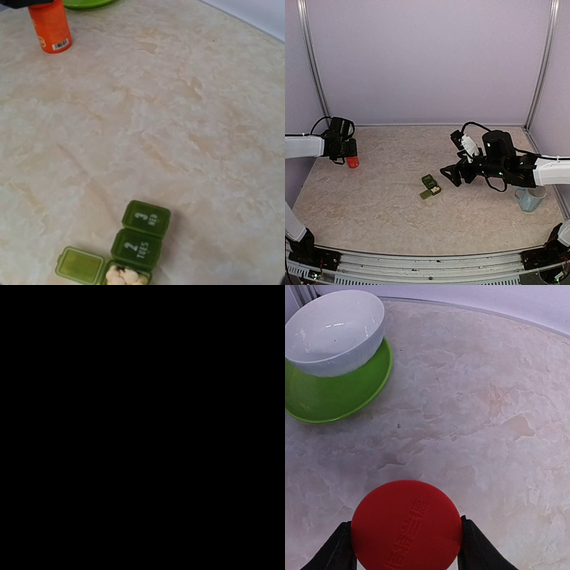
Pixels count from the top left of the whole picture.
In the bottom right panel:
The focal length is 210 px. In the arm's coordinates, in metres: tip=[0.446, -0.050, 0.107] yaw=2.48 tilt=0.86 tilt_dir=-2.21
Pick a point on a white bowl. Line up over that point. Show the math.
White bowl: at (331, 329)
Where the gripper would land: (405, 531)
Error right in the image ≈ -0.092 m
Error up in the image ≈ 0.219 m
Image right, in the arm's axes = (cos(yaw), sin(yaw)) = (cos(2.48), sin(2.48)) = (-0.789, 0.614)
Image up, in the arm's axes = (-sin(yaw), cos(yaw)) = (-0.614, -0.789)
Move = error right × image right + error up × image up = -0.092 × (-0.789, 0.614) + 0.219 × (-0.614, -0.789) = (-0.062, -0.229) m
New position = tip + move = (0.446, -0.050) + (-0.062, -0.229) = (0.384, -0.279) m
Distance to move = √((-0.062)² + (-0.229)²) = 0.237 m
Lined up before moving (within 0.02 m)? 0.237 ≥ 0.02, so no
